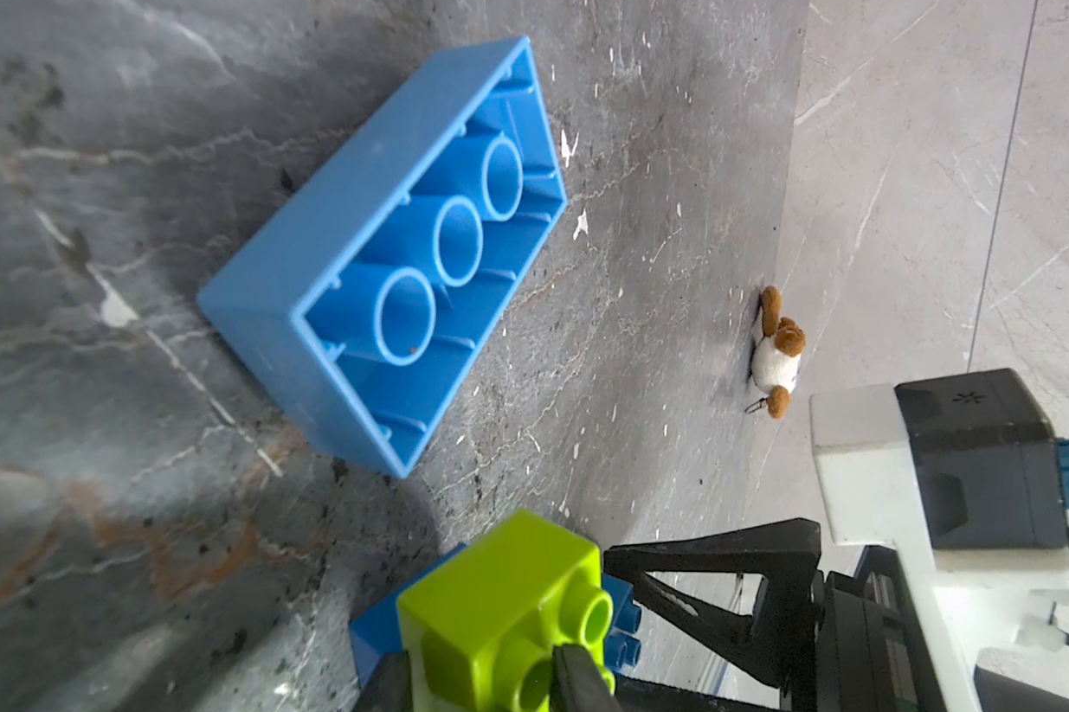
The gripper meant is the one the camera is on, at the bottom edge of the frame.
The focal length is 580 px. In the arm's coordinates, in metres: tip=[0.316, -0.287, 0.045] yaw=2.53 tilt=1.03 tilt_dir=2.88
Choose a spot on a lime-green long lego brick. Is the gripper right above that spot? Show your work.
Lime-green long lego brick: at (497, 626)
Going straight down, the gripper lands at: (479, 688)
Error right in the image ≈ -0.003 m
Error up in the image ≈ 0.013 m
Image right, in the arm's axes = (cos(yaw), sin(yaw)) = (cos(2.53), sin(2.53)) = (-0.819, 0.574)
Image up, in the arm's axes = (-sin(yaw), cos(yaw)) = (-0.574, -0.819)
Move = error right · image right + error up · image up = -0.003 · (-0.819, 0.574) + 0.013 · (-0.574, -0.819) = (-0.005, -0.012) m
Target = tip + move = (0.316, -0.287) + (-0.005, -0.012) = (0.311, -0.299) m
Distance to move = √((-0.005)² + (-0.012)²) = 0.013 m
Lined up (within 0.02 m)? 0.013 < 0.02, so yes
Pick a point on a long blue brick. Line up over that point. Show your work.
Long blue brick: at (380, 259)
Going straight down, the gripper lands at: (479, 688)
Error right in the image ≈ -0.009 m
Error up in the image ≈ 0.065 m
Image right, in the arm's axes = (cos(yaw), sin(yaw)) = (cos(2.53), sin(2.53)) = (-0.819, 0.574)
Image up, in the arm's axes = (-sin(yaw), cos(yaw)) = (-0.574, -0.819)
Move = error right · image right + error up · image up = -0.009 · (-0.819, 0.574) + 0.065 · (-0.574, -0.819) = (-0.030, -0.058) m
Target = tip + move = (0.316, -0.287) + (-0.030, -0.058) = (0.286, -0.345) m
Distance to move = √((-0.030)² + (-0.058)²) = 0.065 m
Lined up before moving (within 0.02 m)? 0.065 ≥ 0.02, so no
